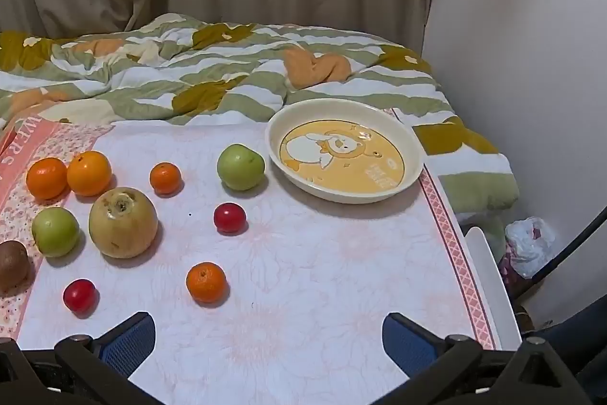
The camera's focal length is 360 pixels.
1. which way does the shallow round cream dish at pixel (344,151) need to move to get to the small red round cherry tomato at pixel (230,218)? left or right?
left
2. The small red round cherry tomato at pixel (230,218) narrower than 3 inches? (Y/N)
Y
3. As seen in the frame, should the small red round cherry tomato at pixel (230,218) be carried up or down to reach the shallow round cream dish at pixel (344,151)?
up
